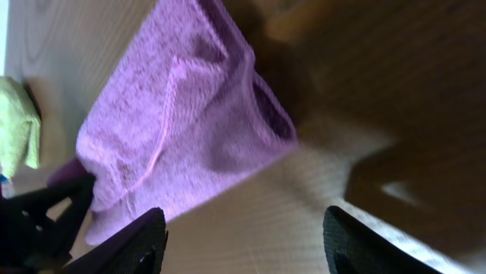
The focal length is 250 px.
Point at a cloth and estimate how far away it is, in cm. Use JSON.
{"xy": [187, 126], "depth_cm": 14.4}
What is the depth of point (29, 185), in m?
0.573
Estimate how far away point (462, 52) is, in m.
0.071
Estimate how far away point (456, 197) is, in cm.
7.8
